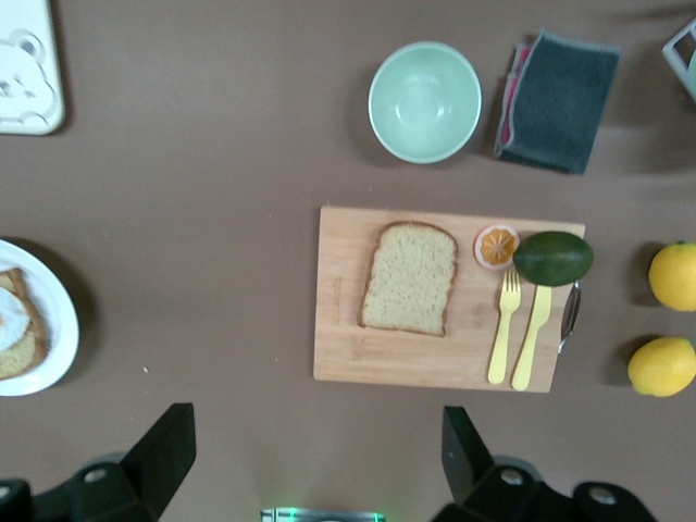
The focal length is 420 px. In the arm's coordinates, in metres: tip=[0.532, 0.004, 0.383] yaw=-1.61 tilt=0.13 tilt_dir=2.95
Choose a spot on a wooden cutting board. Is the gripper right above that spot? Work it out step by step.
Wooden cutting board: at (348, 347)
Where the gripper would land: (344, 237)
Offset right in the image ≈ 0.003 m
Offset up in the image ≈ -0.153 m
Image right, in the arm's axes = (cos(yaw), sin(yaw)) = (cos(-1.61), sin(-1.61)) = (-0.039, -0.999)
Image up, in the arm's axes = (-sin(yaw), cos(yaw)) = (0.999, -0.039)
Move = offset right × image right + offset up × image up = 0.003 × (-0.039, -0.999) + (-0.153) × (0.999, -0.039) = (-0.153, 0.003) m
Target = tip + move = (0.532, 0.004) + (-0.153, 0.003) = (0.379, 0.007) m
Length of the move = √((-0.153)² + 0.003²) = 0.153 m
Lined up (within 0.02 m)? 0.153 ≥ 0.02, so no
